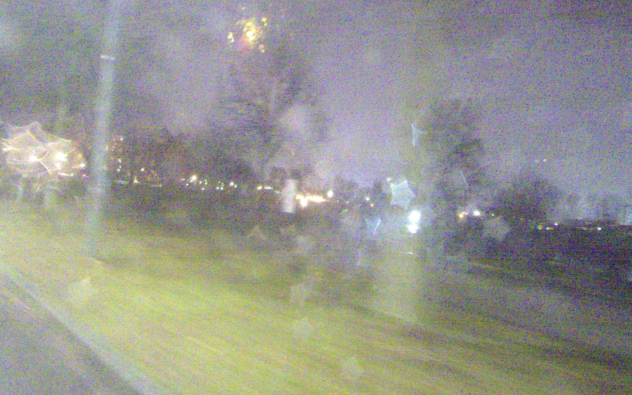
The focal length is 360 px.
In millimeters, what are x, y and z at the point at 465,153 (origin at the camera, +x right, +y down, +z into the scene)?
(12357, -3516, 30362)

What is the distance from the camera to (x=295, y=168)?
61.9 feet

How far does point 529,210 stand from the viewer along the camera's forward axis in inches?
1596

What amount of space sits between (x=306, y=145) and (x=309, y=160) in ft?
9.96

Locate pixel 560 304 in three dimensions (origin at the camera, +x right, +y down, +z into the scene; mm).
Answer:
(4472, 1877, 6737)

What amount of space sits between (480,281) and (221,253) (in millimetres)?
5871

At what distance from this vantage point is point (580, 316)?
608cm

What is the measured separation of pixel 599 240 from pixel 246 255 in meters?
13.4

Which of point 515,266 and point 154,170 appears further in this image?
point 154,170

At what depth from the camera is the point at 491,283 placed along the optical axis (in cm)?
802

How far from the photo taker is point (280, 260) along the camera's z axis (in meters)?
7.83

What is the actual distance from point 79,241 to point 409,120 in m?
7.32

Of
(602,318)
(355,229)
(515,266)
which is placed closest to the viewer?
(602,318)

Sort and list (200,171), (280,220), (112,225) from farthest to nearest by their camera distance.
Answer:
(200,171) > (280,220) > (112,225)

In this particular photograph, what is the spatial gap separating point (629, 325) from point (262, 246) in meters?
7.45

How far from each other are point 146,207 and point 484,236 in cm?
2093

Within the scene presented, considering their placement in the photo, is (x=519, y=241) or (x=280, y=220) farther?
(x=519, y=241)

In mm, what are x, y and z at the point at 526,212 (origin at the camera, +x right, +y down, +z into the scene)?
(23321, 1641, 40885)

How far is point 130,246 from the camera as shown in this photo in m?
7.97

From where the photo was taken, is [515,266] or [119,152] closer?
[515,266]

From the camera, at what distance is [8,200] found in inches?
567

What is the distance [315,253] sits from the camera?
370 inches

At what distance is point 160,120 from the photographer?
10.8m
